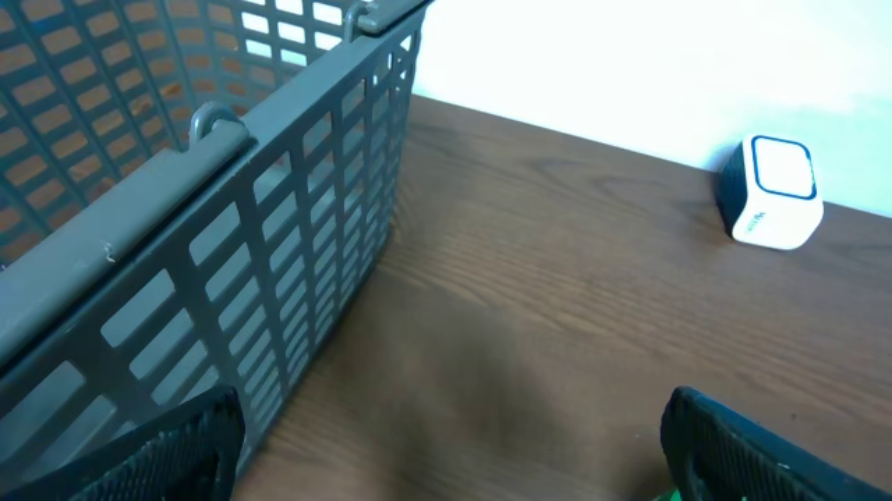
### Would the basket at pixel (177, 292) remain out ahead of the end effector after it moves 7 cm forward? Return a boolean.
False

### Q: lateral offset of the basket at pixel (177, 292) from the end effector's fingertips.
9.1 cm to the left.

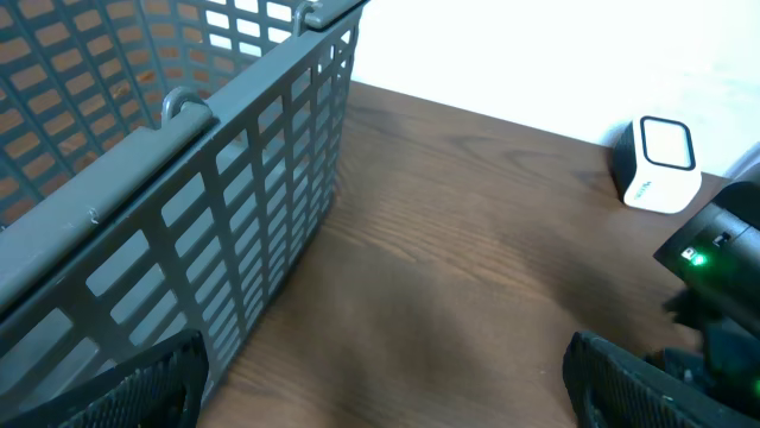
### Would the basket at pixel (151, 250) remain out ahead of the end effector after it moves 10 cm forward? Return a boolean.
False

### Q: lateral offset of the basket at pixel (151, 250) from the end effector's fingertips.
9.1 cm to the left.

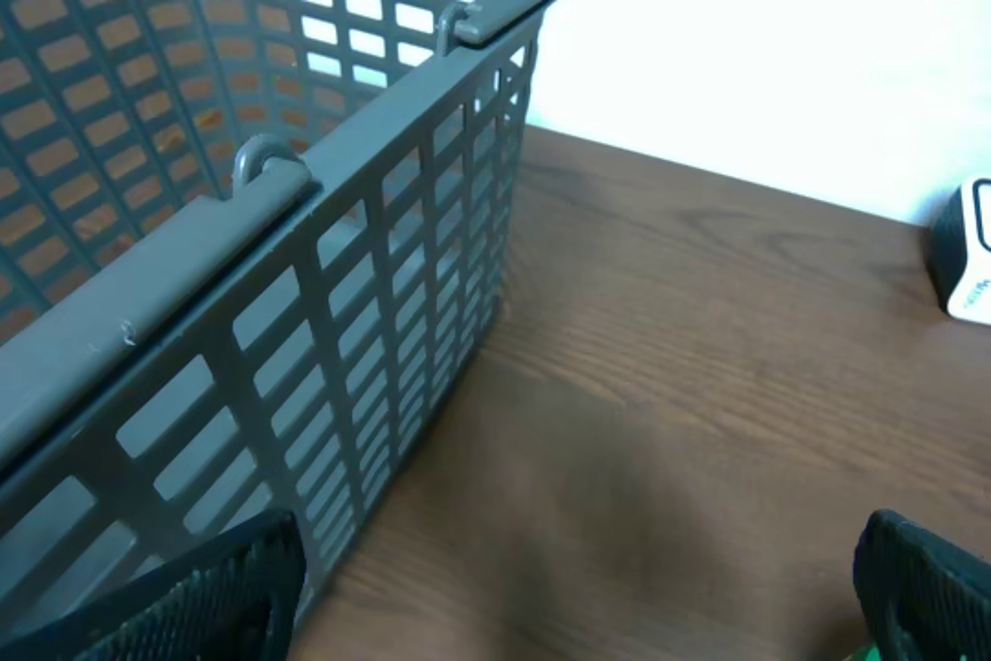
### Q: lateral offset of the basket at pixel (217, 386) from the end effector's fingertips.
9.1 cm to the left.

